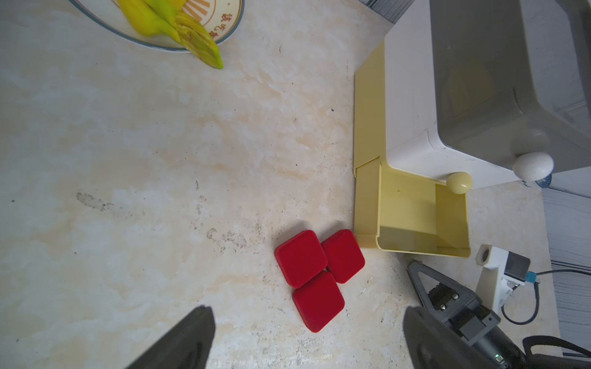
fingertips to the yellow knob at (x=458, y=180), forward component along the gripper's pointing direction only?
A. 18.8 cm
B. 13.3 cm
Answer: A.
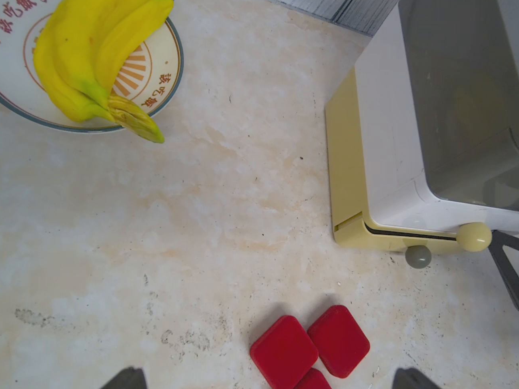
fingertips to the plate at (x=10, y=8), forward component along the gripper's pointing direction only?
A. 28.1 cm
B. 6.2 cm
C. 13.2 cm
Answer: A.
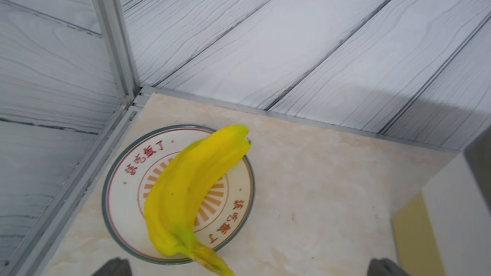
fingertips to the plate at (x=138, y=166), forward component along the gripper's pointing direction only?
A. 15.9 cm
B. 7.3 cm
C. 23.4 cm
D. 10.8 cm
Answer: C.
